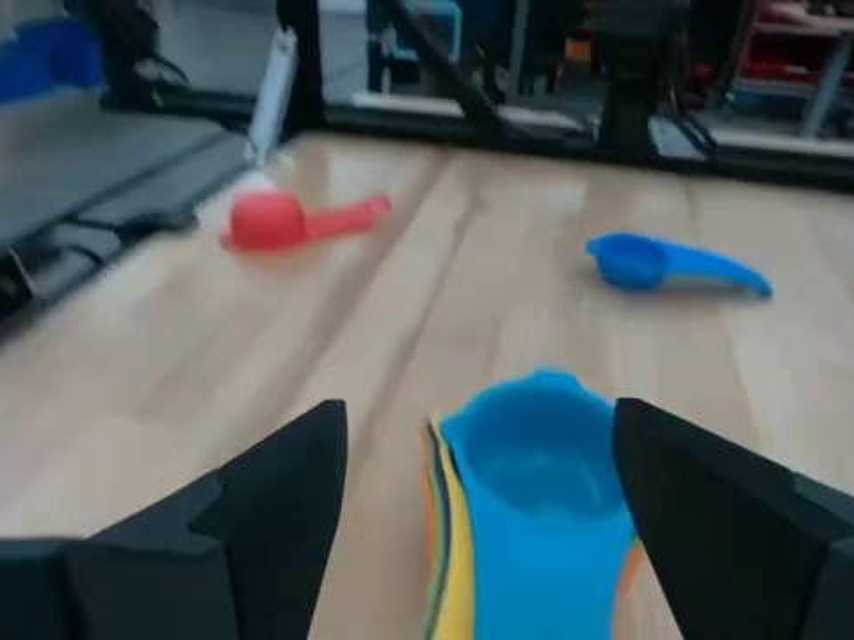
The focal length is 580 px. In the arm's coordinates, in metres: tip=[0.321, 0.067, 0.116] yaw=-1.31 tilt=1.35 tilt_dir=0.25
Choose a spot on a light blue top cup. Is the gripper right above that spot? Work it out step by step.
Light blue top cup: at (536, 466)
Spot straight below the gripper: (458, 621)
Offset right in the picture ≈ 0.034 m
Offset up in the picture ≈ 0.071 m
Picture right, in the arm's axes = (cos(yaw), sin(yaw)) = (cos(-1.31), sin(-1.31)) = (0.258, -0.966)
Picture up, in the arm's axes = (-sin(yaw), cos(yaw)) = (0.966, 0.258)
Move = offset right × picture right + offset up × picture up = 0.034 × (0.258, -0.966) + 0.071 × (0.966, 0.258) = (0.077, -0.015) m
Goal = tip + move = (0.321, 0.067) + (0.077, -0.015) = (0.398, 0.052) m
Length of the move = √(0.077² + (-0.015)²) = 0.078 m
Lined up (within 0.02 m)? 0.078 ≥ 0.02, so no
